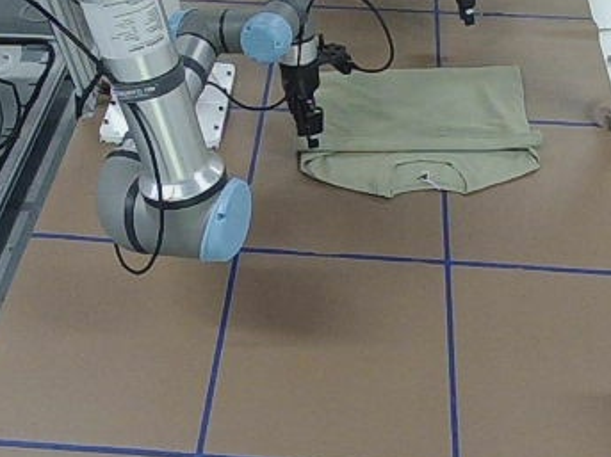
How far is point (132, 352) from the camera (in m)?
1.123
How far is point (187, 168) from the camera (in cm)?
82.6
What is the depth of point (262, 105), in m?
1.474
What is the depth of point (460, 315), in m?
1.170
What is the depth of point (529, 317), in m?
1.171
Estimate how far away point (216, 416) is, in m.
1.058
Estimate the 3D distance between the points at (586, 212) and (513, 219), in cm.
15.0
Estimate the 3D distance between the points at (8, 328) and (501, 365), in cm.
85.6
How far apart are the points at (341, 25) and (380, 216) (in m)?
0.630
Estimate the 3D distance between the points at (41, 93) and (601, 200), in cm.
216.5
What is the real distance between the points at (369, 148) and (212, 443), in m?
0.699
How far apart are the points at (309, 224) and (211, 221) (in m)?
0.453
